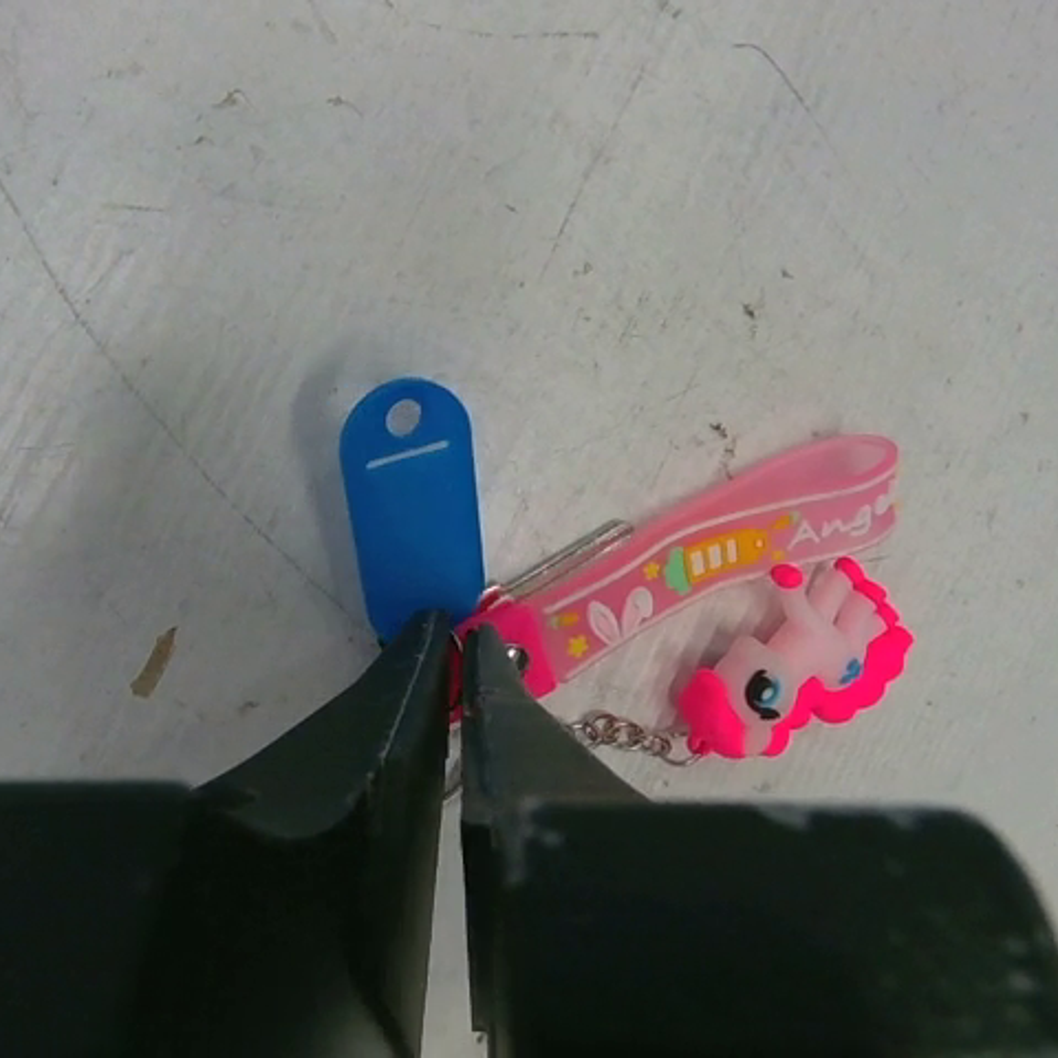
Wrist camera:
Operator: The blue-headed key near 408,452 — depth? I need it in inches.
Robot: 5.6 in.
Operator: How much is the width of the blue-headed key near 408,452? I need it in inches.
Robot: 0.8 in.
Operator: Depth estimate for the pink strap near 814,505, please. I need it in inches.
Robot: 6.6 in.
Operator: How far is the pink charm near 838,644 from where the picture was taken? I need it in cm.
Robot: 17.3 cm.
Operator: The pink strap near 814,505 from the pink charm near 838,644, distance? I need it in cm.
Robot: 2.9 cm.
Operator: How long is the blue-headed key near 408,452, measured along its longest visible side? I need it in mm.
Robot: 38 mm.
